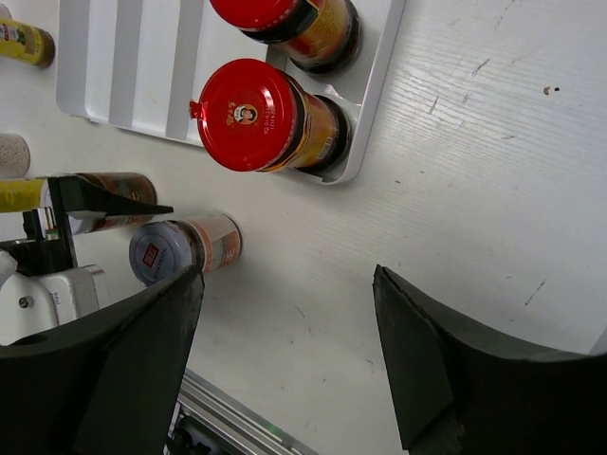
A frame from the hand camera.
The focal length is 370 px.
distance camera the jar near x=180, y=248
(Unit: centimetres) 31.0
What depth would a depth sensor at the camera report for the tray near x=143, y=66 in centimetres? 40.5
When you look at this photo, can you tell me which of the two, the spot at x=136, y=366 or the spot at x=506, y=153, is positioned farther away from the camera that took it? spot at x=506, y=153
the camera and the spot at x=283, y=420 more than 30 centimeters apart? Yep.
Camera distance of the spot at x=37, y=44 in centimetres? 43.7
